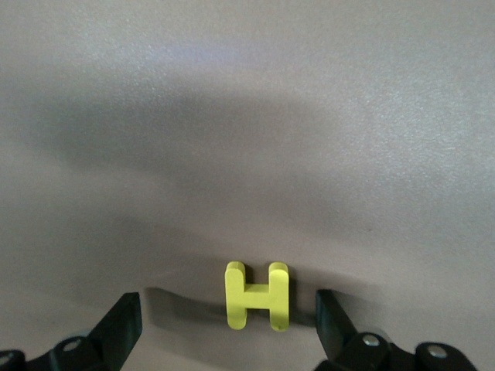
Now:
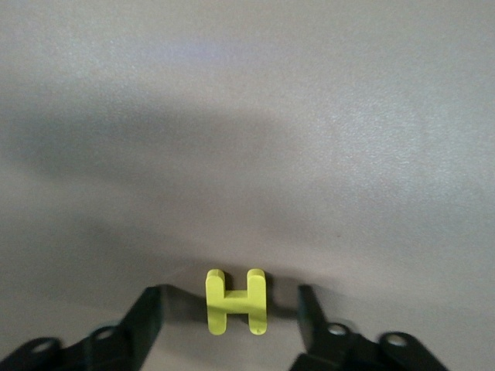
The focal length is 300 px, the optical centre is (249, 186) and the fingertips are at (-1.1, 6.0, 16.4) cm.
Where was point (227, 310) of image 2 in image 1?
[246, 304]
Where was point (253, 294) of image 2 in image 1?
[275, 289]
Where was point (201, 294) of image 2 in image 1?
[220, 287]
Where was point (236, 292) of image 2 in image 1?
[257, 287]
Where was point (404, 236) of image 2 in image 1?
[445, 231]
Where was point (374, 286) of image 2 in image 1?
[410, 287]
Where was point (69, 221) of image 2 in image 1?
[88, 208]
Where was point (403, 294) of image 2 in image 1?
[443, 297]
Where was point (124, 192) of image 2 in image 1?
[142, 179]
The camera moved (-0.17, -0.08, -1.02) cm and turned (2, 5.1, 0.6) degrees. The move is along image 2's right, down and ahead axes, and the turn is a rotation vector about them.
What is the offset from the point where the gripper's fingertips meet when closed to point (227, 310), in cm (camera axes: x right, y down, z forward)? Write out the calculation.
In image 1: (246, 304)
Lens distortion: small
Corrected for the turn = (246, 304) rotated by (-2, -5.1, -0.6) degrees = (220, 317)
Parallax in x = 220 − 227 = -7 px, too small to triangulate
Depth ≈ 14.6 cm
Right of the camera = (x − centre x) × depth ÷ focal length = (227 − 249) × 14.6 ÷ 300 = -1.1 cm
Down from the camera = (y − centre y) × depth ÷ focal length = (310 − 186) × 14.6 ÷ 300 = 6.0 cm
Offset = (right, down, depth) − fingertips = (-1.1, 6.0, 14.6) − (-1.1, 6.0, 16.4) = (0.0, 0.0, -1.8) cm
If I closed now, would that point be between the fingertips? yes
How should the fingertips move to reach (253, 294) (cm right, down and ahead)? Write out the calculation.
In image 1: (275, 289)
Lens distortion: small
Corrected for the turn = (275, 289) rotated by (-2, -5.1, -0.6) degrees = (250, 300)
Parallax in y = 300 − 294 = 6 px, too small to triangulate
Depth ≈ 14.5 cm
Right of the camera = (x − centre x) × depth ÷ focal length = (253 − 249) × 14.5 ÷ 300 = 0.2 cm
Down from the camera = (y − centre y) × depth ÷ focal length = (294 − 186) × 14.5 ÷ 300 = 5.2 cm
Offset = (right, down, depth) − fingertips = (0.2, 5.2, 14.5) − (-1.1, 6.0, 16.4) = (1.3, -0.8, -1.9) cm
If I closed now, would that point be between the fingertips? yes
